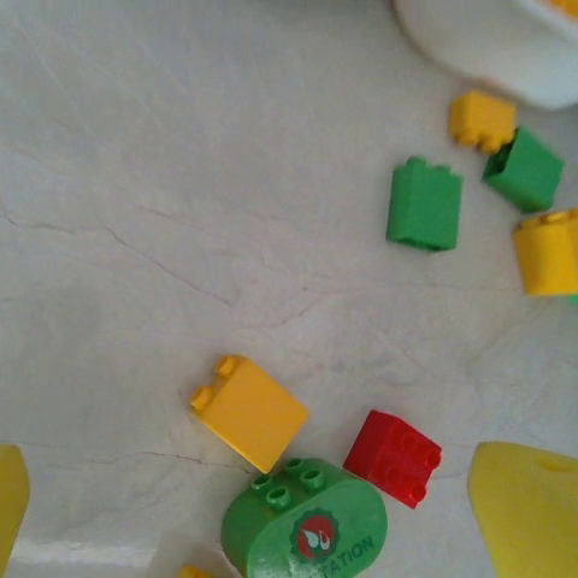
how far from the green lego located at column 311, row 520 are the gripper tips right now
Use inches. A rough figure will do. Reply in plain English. I'd put it at 4 inches.
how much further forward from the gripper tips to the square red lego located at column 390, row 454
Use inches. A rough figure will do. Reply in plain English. Around 3 inches to go.
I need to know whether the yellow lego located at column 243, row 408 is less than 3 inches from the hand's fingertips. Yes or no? No.
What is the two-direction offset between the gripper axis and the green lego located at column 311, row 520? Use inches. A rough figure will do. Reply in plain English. To line the gripper up with the green lego located at column 311, row 520 in its own frame, it should move 1 inch to the right and 3 inches down.
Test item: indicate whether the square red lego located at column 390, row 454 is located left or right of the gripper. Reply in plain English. Easy: right.
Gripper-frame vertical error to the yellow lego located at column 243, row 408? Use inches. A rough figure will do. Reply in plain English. For the arm to point straight at the yellow lego located at column 243, row 408, its up/down shift in the gripper's frame is 2 inches down.
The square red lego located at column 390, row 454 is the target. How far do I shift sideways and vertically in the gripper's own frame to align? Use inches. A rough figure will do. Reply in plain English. The gripper should go 3 inches to the right and 3 inches down.
